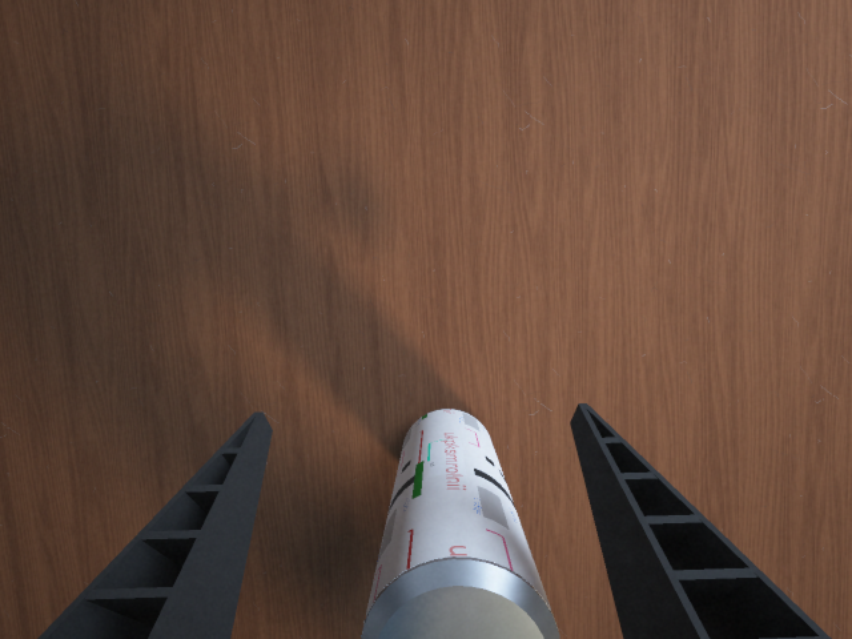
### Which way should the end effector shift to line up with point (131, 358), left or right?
Left.

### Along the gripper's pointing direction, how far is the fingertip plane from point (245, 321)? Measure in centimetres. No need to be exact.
11 centimetres.

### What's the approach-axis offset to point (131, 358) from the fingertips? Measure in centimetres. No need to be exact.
10 centimetres.

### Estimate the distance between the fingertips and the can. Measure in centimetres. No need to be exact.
3 centimetres.

